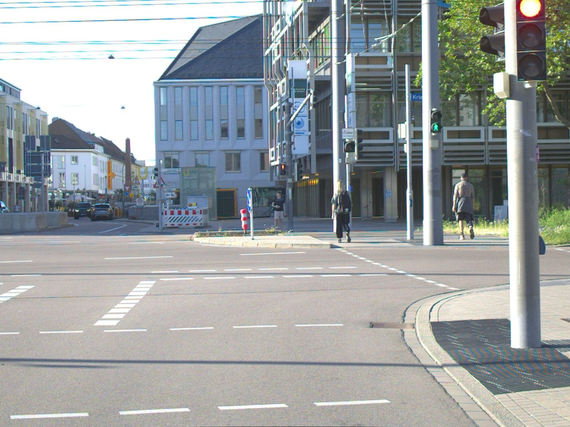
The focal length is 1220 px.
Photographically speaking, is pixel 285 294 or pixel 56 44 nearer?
pixel 285 294

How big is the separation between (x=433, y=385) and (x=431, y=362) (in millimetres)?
1508

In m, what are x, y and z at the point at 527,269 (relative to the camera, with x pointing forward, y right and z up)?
(22.78, 4.52, -1.04)

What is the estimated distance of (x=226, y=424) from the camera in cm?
796

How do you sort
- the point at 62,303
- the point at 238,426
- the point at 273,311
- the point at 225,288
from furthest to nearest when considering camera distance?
1. the point at 225,288
2. the point at 62,303
3. the point at 273,311
4. the point at 238,426

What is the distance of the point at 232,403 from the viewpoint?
870 cm

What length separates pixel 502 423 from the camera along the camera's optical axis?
8.14 m

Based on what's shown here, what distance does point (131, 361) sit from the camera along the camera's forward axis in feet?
35.7

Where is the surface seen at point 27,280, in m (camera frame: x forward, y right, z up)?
(20.34, -4.29, -1.11)

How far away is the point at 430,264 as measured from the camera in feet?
77.7

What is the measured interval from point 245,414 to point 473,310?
733 centimetres

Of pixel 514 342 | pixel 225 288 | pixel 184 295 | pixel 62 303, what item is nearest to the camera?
pixel 514 342

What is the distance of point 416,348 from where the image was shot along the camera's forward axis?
466 inches

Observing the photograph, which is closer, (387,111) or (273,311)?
(273,311)

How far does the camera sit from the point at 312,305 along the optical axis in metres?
15.9

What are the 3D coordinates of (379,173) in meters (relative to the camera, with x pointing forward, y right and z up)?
(74.65, 5.81, 2.46)

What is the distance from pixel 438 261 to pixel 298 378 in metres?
15.1

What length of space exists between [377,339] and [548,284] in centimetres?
767

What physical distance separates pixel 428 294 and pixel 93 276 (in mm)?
6519

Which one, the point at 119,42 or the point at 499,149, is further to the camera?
the point at 499,149

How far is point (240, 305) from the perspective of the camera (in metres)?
15.9

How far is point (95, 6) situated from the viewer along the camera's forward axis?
3392 centimetres

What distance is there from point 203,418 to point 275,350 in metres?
3.51
